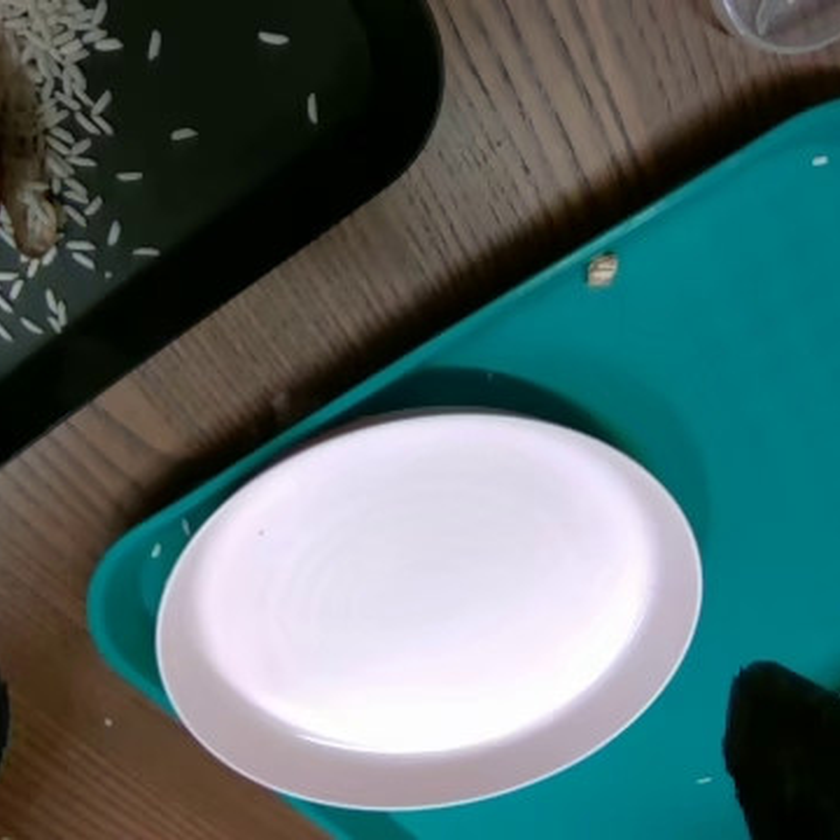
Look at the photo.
The forward distance from the fingertips along the approach axis to the teal tray near (x=743, y=365) is 6.1 in.
Horizontally, the teal tray near (x=743, y=365) is offset from the gripper to the right.
